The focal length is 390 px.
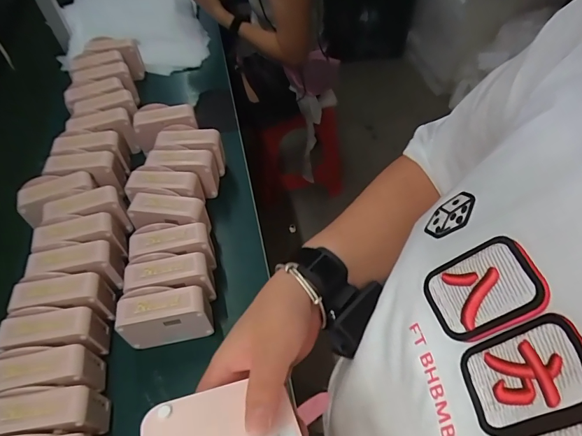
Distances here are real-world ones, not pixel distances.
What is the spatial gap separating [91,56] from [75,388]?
30.36 inches

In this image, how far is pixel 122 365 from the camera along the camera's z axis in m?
0.608

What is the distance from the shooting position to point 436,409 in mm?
198

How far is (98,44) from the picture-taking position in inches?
38.32

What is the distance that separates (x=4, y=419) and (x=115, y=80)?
69.8 cm

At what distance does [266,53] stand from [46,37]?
57.4cm

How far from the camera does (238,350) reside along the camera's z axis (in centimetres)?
29.6

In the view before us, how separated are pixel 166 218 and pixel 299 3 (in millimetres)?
659

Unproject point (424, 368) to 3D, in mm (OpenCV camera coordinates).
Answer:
(72, 81, 211)

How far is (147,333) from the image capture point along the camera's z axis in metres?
0.574

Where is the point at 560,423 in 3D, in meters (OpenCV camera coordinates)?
(0.104, 0.079, 0.152)

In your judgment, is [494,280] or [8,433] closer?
[494,280]

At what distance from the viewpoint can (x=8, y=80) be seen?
2.620 feet

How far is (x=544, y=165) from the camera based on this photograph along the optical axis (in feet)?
0.644

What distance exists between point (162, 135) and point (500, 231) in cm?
68.9

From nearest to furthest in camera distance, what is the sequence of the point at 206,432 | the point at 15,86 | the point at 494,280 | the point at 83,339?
the point at 494,280, the point at 206,432, the point at 83,339, the point at 15,86

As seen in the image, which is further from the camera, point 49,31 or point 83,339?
point 49,31

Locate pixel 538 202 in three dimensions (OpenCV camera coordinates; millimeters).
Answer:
(119, -7, 188)

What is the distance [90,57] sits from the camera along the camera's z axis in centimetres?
93.2

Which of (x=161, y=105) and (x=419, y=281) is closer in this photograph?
(x=419, y=281)

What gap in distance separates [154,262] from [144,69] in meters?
0.639

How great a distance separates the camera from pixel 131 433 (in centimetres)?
57.7

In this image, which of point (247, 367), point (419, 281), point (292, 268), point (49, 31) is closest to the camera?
point (419, 281)
